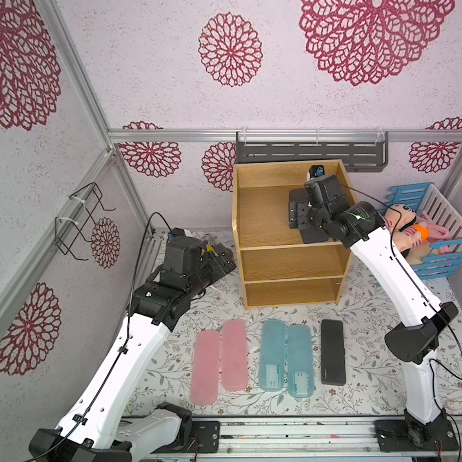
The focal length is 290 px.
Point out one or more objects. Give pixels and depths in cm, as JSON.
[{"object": "aluminium base rail", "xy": [322, 439], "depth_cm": 76.1}, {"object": "pink plush toy", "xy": [436, 232], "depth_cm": 104.7}]
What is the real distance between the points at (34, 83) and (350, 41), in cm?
78.5
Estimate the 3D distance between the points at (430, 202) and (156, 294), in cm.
105.2
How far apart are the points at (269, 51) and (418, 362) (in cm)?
83.8
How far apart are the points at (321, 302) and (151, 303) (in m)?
0.639
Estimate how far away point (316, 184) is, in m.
0.573
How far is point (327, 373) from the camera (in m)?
0.838
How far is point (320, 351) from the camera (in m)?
0.898
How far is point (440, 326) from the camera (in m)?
0.559
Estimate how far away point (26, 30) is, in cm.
66.1
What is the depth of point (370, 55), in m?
0.796
